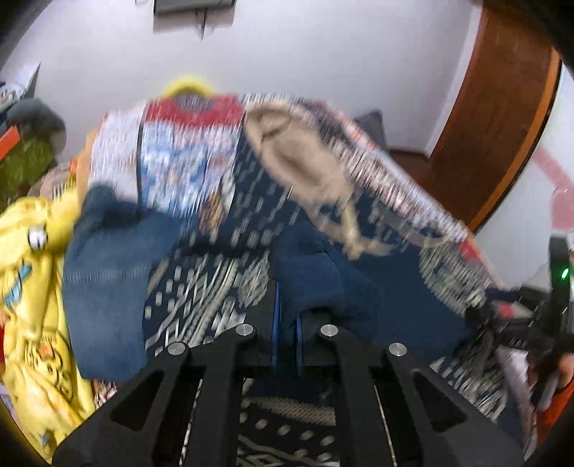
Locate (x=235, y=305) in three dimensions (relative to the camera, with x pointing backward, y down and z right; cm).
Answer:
(-20.0, 7.1, -5.0)

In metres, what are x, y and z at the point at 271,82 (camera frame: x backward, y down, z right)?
(-0.986, -0.813, -0.081)

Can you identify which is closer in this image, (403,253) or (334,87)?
(403,253)

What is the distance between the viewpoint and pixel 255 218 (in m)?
0.261

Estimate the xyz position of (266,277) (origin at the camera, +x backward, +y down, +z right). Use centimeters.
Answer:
(-22.0, 4.6, -2.1)

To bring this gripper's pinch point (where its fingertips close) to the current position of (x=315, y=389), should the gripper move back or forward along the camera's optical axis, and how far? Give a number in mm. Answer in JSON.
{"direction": "forward", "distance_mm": 25}

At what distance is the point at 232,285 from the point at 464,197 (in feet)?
6.630

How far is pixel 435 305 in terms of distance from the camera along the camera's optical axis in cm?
20.8

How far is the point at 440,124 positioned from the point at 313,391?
87.78 inches

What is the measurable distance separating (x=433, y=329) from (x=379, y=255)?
0.367 ft

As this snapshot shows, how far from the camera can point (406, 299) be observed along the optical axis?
0.206 metres

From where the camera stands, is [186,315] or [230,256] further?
[230,256]

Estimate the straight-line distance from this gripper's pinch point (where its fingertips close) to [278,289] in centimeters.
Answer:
2.6

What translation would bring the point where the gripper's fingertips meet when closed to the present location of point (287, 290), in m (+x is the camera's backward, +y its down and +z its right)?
(0.025, -0.006, 0.001)

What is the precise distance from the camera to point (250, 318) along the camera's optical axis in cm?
8.7

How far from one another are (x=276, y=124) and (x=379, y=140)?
45.33 inches

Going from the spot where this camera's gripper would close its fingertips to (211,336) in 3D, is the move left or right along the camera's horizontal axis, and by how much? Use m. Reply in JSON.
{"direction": "left", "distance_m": 0.070}

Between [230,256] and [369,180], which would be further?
[369,180]

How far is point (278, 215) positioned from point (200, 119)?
1.037 feet

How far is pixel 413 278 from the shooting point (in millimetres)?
224

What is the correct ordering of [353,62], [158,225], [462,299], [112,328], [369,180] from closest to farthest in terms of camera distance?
[112,328], [462,299], [158,225], [369,180], [353,62]

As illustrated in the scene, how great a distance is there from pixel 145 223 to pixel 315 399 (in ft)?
1.076

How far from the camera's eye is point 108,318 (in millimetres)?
183

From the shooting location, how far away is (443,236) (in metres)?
0.282

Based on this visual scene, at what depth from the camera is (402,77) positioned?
1.098 m

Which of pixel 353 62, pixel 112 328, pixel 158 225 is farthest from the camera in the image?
pixel 353 62

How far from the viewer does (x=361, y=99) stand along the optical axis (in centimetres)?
120.4
